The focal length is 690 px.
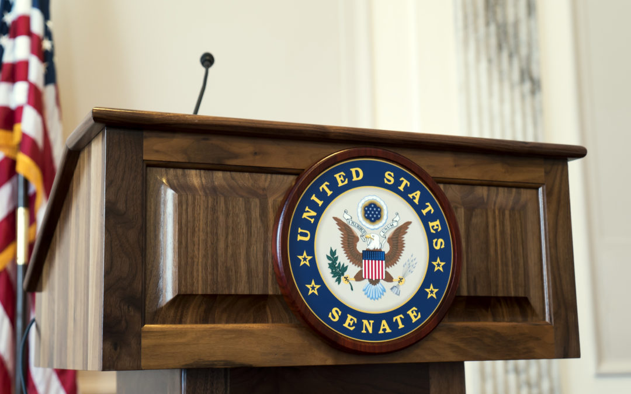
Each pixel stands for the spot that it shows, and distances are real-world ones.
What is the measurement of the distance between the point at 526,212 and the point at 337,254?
466mm

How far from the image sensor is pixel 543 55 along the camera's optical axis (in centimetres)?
350

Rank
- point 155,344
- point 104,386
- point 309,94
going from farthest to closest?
1. point 309,94
2. point 104,386
3. point 155,344

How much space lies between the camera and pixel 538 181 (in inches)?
57.0

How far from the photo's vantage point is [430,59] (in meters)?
3.36

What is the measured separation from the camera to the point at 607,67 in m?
3.52

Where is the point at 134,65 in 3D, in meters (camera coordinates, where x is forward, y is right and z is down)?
(2.97, -0.78, -0.57)

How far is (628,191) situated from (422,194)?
8.29 feet

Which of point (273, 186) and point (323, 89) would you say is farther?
point (323, 89)

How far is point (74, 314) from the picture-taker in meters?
1.26

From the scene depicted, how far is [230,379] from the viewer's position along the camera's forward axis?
1128mm

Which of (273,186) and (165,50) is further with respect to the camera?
(165,50)

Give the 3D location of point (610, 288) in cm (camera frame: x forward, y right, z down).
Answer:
(329, 141, 44)

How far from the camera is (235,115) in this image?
3.08 meters

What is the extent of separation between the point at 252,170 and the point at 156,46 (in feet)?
6.62

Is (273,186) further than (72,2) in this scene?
No

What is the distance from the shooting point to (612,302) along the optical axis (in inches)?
130

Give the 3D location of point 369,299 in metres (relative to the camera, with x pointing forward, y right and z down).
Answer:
(1.21, 0.10, 0.18)

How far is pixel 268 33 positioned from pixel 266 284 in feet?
7.45

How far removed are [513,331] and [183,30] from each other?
2233 mm

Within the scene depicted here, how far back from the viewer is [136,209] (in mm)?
1112

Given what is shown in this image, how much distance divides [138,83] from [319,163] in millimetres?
1961

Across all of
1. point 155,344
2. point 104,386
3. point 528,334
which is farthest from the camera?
point 104,386
